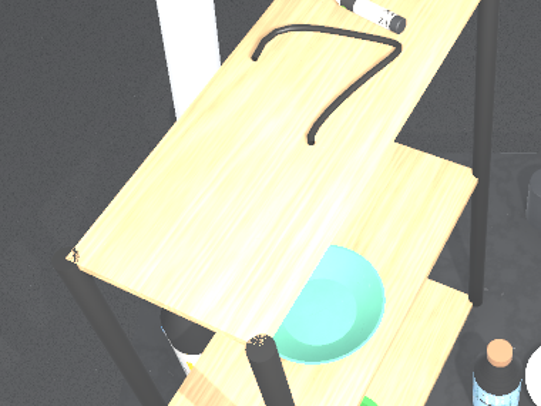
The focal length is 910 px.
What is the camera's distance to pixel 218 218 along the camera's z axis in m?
0.696

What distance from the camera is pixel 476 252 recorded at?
3.805 ft

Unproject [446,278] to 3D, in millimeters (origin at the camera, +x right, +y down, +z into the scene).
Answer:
(254, 109, 1305)

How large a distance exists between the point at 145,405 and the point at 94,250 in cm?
24.2

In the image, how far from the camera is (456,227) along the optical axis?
1353 mm

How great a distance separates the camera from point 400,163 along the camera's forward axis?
106.5 cm

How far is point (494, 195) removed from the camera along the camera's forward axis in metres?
1.375

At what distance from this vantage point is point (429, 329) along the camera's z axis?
4.114 feet

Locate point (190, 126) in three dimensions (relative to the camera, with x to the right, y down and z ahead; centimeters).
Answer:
(-6.6, -6.3, 75.6)

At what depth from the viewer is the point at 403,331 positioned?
125.9 centimetres

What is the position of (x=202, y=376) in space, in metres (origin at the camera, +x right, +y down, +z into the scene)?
(-0.067, 0.175, 0.945)

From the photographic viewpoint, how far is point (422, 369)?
1222 mm

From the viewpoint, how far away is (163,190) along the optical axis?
28.37 inches
